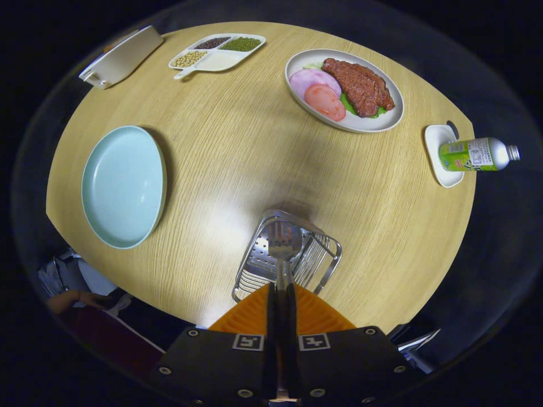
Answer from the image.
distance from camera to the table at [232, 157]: 23.3 centimeters
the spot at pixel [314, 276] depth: 24.7 centimeters
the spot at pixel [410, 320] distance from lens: 26.6 centimeters
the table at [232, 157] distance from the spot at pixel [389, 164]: 23.0 centimeters
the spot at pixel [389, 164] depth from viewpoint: 23.5 centimeters
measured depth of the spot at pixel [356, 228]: 24.2 centimeters
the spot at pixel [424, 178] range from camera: 23.7 centimeters
